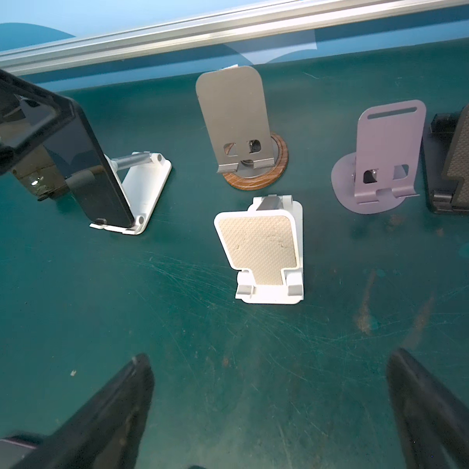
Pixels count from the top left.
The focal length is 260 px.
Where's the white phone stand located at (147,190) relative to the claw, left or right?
left
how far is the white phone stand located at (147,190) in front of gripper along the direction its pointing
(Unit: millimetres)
276
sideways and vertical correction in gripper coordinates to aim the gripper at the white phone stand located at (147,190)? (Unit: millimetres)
left by 156; down by 47
